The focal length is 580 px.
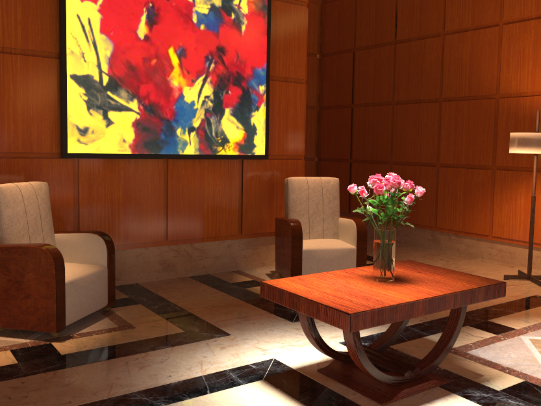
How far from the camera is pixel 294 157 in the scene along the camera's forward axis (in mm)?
6101

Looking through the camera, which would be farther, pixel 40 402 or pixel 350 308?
pixel 40 402

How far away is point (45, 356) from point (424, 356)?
2.26 meters

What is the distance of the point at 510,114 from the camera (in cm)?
621

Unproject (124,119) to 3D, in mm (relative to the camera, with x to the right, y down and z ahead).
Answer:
(-1247, -717, 4955)

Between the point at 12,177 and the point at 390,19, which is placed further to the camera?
the point at 390,19

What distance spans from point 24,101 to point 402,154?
4742mm

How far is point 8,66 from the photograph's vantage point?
4478mm

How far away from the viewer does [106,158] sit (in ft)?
16.3

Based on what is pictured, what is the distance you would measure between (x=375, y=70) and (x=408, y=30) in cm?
75

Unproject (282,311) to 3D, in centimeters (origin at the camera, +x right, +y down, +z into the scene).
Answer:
(10, 83, 442)

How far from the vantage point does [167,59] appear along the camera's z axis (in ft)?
16.8

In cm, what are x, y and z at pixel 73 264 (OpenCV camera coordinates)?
(-142, 44, 421)

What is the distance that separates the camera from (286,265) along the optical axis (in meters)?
5.24

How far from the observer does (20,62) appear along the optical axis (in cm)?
452

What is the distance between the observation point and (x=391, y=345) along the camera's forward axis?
3679 mm

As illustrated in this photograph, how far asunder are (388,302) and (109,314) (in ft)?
7.84

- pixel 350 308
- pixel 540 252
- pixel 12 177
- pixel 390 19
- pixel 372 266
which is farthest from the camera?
pixel 390 19

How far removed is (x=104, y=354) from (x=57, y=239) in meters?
1.24

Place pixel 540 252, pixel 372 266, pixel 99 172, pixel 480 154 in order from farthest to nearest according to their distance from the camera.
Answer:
1. pixel 480 154
2. pixel 540 252
3. pixel 99 172
4. pixel 372 266

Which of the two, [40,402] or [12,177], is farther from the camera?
[12,177]

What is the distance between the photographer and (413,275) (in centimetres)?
331

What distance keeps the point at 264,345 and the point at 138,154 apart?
2207 millimetres
